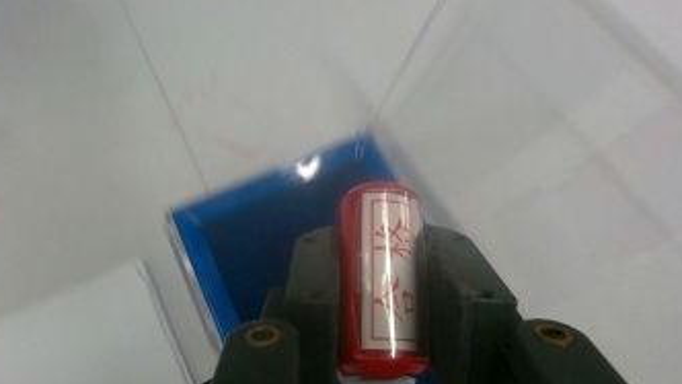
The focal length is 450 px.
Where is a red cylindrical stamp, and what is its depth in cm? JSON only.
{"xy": [381, 245], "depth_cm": 9.2}
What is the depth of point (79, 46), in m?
0.22
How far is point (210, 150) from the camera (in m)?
0.20
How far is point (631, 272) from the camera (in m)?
0.18
